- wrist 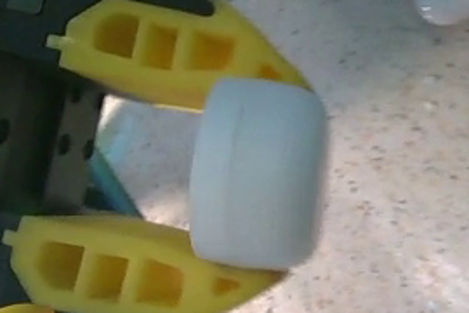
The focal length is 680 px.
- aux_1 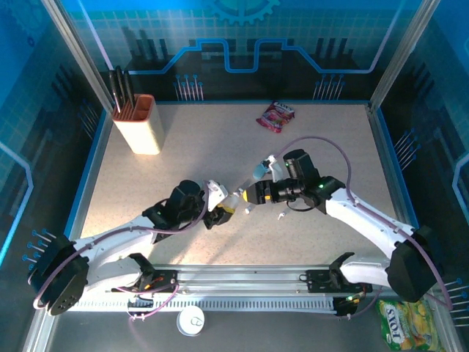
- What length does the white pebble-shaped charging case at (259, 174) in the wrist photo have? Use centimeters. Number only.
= 4.1
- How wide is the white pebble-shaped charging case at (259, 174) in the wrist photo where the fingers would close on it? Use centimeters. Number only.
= 2.9
